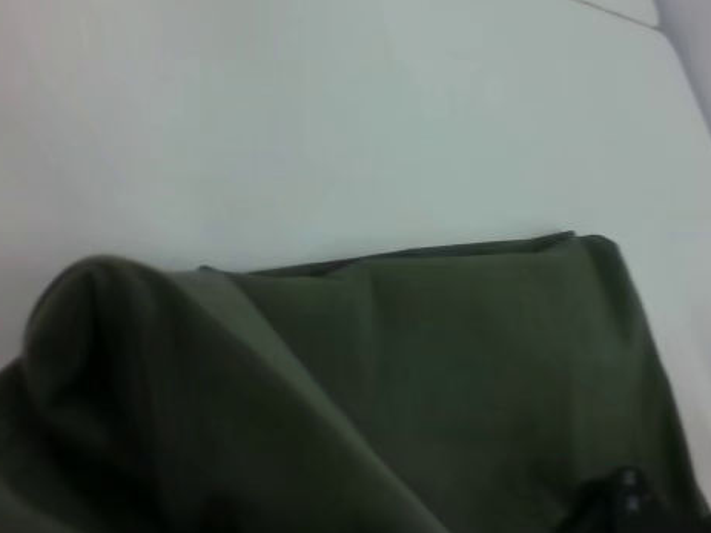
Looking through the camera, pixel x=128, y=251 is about 33.6 cm away.
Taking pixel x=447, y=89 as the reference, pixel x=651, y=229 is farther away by 15.5 cm.
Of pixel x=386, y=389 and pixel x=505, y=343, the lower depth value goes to pixel x=386, y=389.
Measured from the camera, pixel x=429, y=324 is 43.8 cm away.
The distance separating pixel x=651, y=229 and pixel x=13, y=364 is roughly 53.9 cm.
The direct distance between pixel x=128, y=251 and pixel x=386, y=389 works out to 12.9 cm.
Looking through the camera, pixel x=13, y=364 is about 28.3 cm away.
